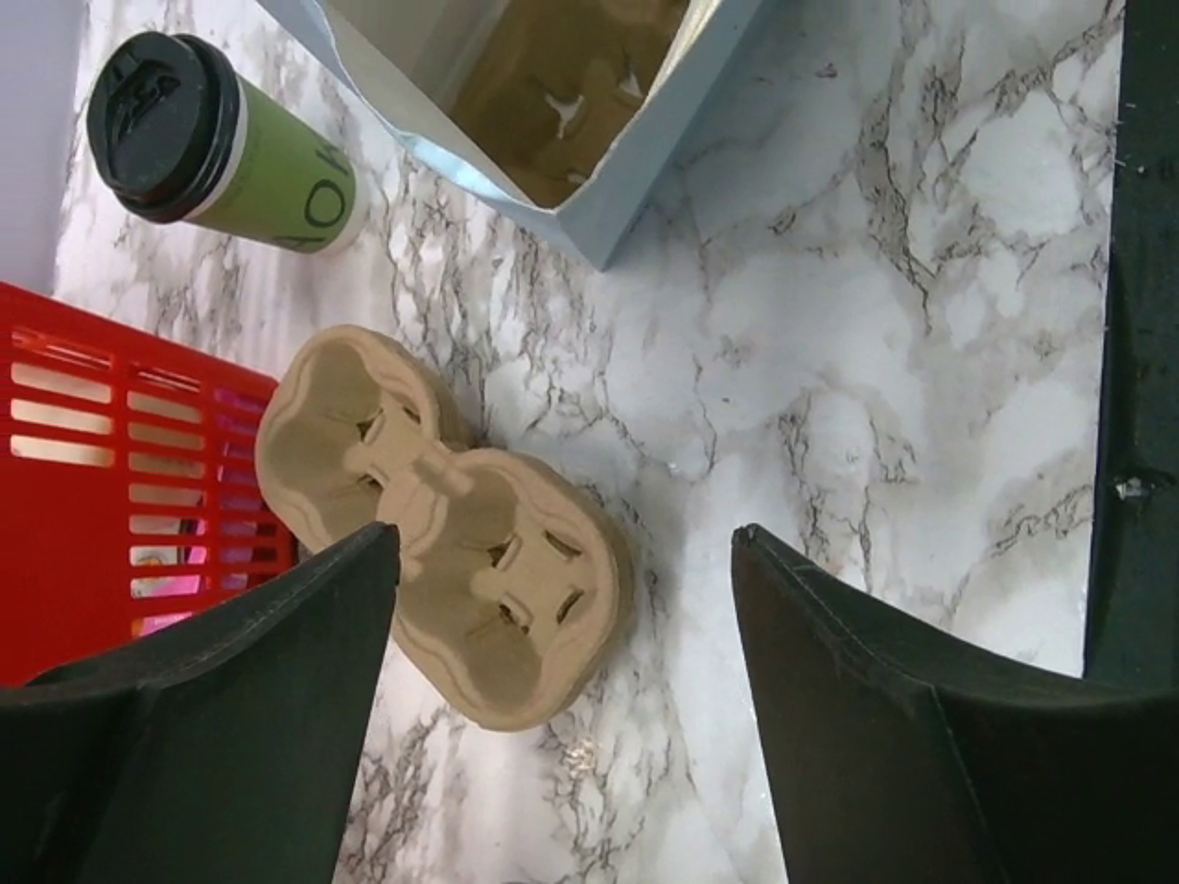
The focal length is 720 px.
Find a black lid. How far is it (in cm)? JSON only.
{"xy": [161, 118], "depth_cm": 33.6}
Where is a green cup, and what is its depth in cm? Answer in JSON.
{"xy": [190, 146], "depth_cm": 32.6}
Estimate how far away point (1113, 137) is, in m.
0.271
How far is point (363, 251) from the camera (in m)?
0.432
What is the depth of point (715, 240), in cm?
33.7
